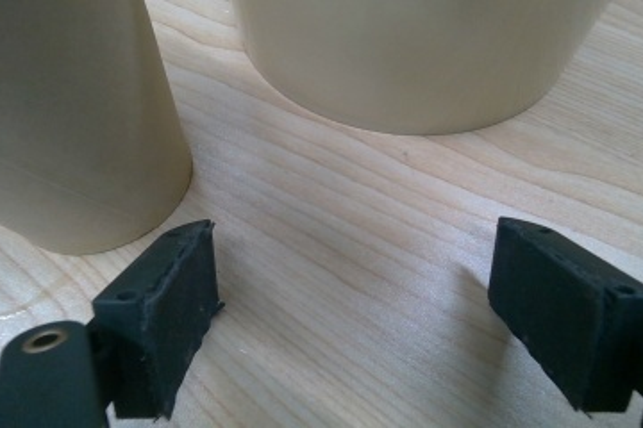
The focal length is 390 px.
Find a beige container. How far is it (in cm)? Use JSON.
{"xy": [399, 66], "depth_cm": 10.9}
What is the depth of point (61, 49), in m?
0.063
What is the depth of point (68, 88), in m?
0.068
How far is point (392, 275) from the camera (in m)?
0.107
